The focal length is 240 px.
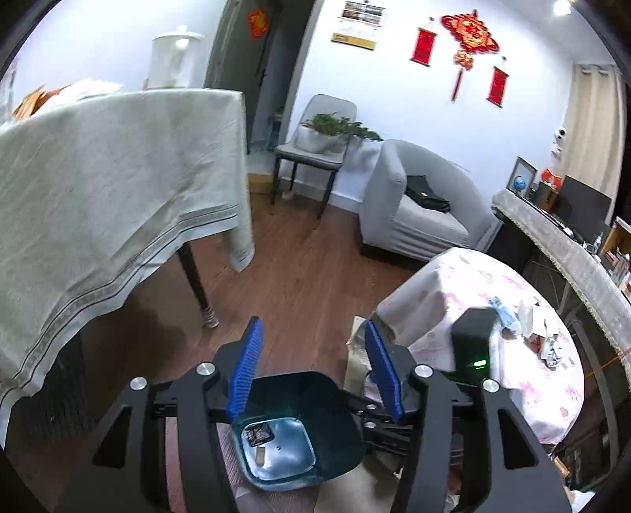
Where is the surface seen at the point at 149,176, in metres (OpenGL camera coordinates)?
(-0.229, 0.119, -0.266)

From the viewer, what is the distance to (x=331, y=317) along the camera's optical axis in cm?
95.0

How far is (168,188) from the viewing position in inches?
12.56

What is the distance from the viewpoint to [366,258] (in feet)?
4.457

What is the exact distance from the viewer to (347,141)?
1.457 metres

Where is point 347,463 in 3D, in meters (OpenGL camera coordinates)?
(0.066, -0.395, -0.350)

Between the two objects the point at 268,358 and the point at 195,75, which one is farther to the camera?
the point at 195,75

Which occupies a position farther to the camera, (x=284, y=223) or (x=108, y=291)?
(x=284, y=223)

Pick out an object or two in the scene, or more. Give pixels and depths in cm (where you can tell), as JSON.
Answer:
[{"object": "brown wood-plank floor", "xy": [299, 268], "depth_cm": 115.1}, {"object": "potted plant", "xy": [335, 126], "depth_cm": 119.9}, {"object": "tall bench", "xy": [98, 189]}, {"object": "long shelf", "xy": [572, 252]}, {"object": "grey armchair", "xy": [414, 201], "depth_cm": 130.4}, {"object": "round bench", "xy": [475, 279], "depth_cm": 41.1}]

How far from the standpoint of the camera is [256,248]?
1200 mm

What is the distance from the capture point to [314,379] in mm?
460

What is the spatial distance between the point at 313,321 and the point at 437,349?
64.1cm

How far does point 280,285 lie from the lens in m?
1.029

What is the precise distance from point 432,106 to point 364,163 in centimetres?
68.3

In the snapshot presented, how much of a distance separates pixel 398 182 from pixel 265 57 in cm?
226.6

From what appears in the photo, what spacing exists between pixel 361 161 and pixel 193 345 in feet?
5.135

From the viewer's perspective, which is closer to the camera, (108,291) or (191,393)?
(191,393)

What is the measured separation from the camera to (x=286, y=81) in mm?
2490
